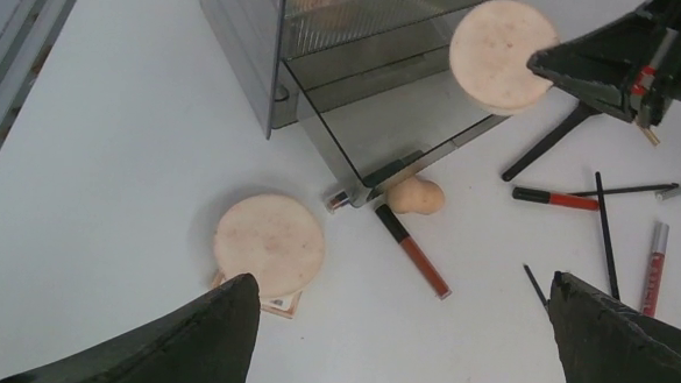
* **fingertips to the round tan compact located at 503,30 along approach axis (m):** 0.278
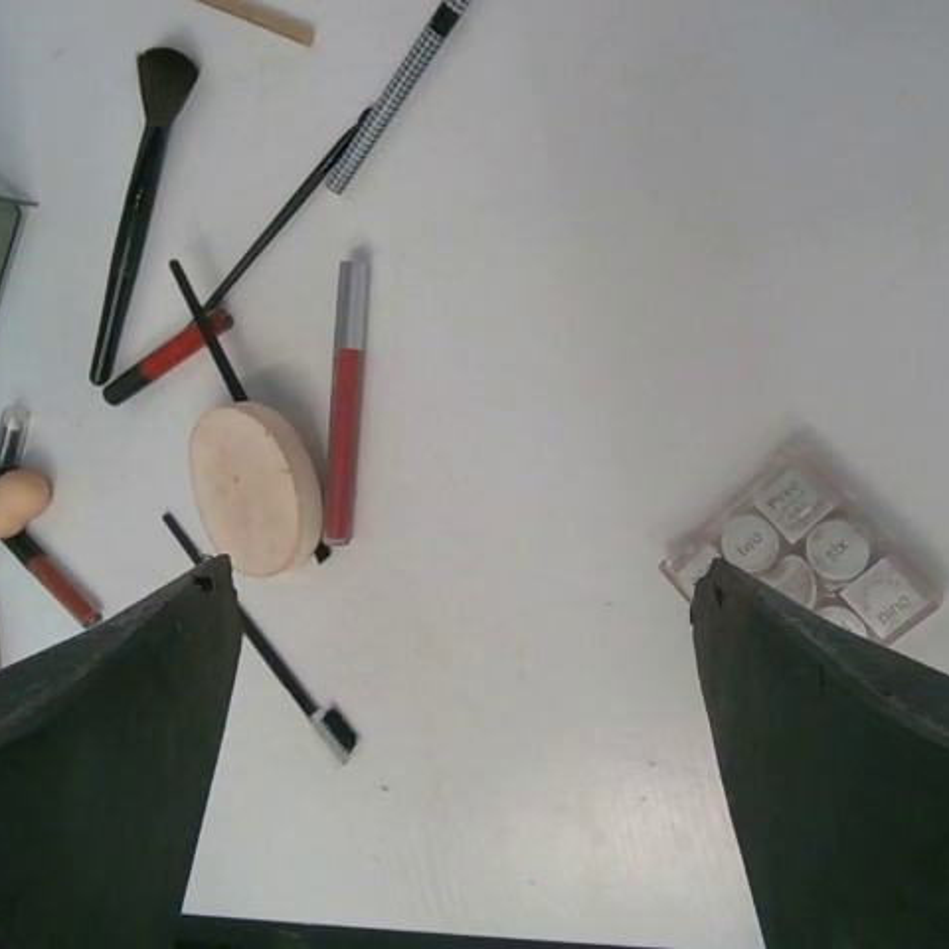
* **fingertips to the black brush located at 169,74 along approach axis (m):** 0.361
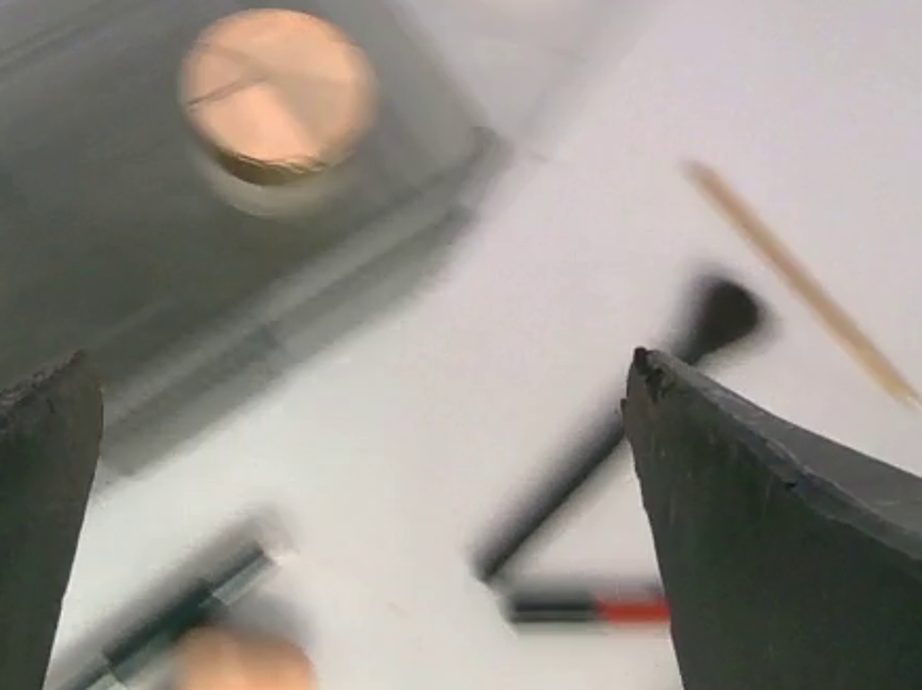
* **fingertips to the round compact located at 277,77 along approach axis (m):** 0.148
